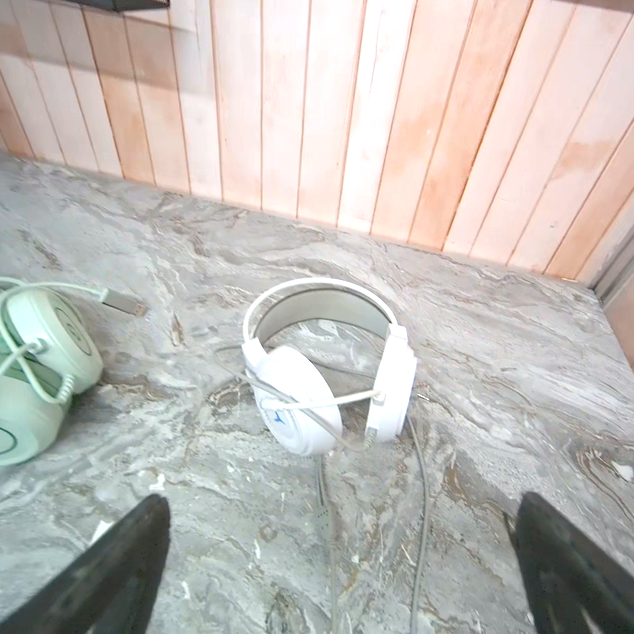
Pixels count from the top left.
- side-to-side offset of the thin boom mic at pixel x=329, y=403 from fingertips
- Approximately 0.2 inches left.
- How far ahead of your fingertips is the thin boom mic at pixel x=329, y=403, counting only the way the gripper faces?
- 5.6 inches from the fingertips.
